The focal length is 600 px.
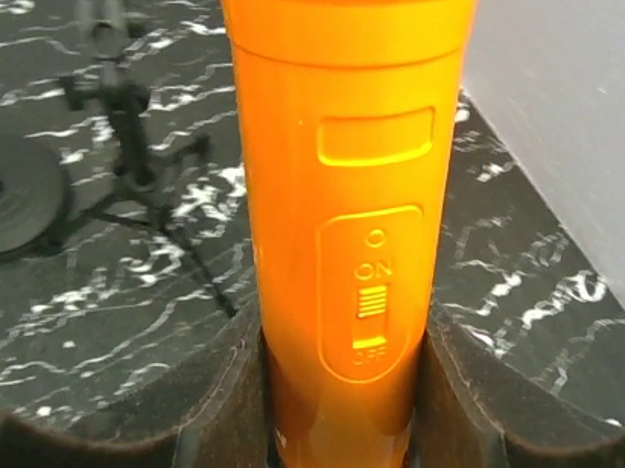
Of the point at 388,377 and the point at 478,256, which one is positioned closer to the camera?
the point at 388,377

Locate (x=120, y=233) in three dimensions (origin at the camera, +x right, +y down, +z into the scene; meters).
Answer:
(-0.154, -0.001, 0.491)

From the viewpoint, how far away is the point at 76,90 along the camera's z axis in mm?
308

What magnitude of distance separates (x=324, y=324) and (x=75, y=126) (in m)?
0.482

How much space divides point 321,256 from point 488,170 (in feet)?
1.599

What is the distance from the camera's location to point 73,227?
48.6 centimetres

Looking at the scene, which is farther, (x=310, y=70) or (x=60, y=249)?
(x=60, y=249)

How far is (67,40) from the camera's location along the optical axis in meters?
0.558

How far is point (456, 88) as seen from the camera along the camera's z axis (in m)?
0.085

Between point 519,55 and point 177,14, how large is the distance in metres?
0.323

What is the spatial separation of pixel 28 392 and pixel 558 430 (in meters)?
0.445

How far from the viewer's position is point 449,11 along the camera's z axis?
0.073 meters

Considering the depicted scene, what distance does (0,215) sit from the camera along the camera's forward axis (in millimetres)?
472

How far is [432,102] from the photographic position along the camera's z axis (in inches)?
3.16

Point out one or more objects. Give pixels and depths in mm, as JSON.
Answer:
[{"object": "orange microphone", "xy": [348, 166], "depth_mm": 82}]

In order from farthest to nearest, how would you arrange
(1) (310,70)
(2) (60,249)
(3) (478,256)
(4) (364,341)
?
(3) (478,256), (2) (60,249), (4) (364,341), (1) (310,70)

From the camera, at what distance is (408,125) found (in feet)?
0.263

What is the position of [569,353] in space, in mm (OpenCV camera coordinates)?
(216, 100, 486)
